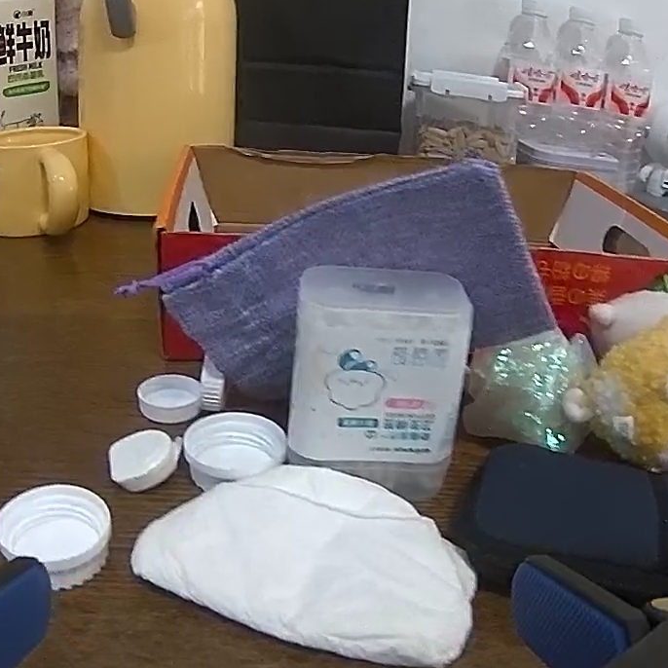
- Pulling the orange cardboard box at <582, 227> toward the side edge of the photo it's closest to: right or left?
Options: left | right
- right
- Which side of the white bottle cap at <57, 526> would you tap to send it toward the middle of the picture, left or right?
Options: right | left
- left
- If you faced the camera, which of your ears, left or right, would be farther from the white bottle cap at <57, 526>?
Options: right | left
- left
